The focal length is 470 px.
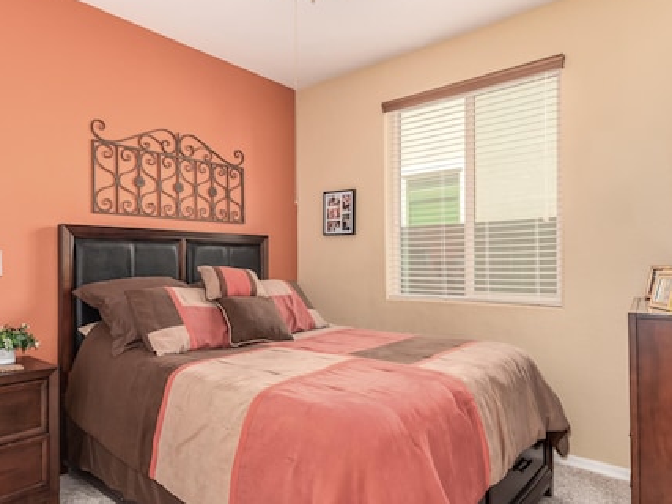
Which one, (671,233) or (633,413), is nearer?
(633,413)

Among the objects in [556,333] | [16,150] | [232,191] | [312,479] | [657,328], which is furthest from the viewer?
[232,191]

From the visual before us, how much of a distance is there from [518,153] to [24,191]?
308cm

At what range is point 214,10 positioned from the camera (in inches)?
118

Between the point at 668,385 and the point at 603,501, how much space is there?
123 cm

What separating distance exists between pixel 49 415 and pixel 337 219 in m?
2.60

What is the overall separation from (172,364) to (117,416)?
401 millimetres

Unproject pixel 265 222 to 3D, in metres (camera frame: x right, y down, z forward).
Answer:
(-0.63, -0.25, 4.06)

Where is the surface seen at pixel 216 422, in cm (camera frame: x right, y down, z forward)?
(-44, 62, 166)

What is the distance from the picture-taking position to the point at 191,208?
345 cm

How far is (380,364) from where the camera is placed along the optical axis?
6.72 feet

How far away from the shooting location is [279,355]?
2.27 meters

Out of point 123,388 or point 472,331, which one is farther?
point 472,331

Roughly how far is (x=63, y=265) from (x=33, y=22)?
1.42 m

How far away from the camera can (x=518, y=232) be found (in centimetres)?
323

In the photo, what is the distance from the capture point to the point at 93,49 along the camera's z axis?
289 centimetres

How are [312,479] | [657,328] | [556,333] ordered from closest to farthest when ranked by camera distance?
[312,479]
[657,328]
[556,333]

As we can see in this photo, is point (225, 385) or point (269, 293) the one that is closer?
point (225, 385)

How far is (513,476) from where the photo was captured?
2.10 metres

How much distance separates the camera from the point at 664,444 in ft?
5.37

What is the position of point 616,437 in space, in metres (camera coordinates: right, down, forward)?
(1.61, 1.08, 2.82)

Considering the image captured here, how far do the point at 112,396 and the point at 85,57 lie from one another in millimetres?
2094

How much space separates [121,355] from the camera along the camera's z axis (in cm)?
230
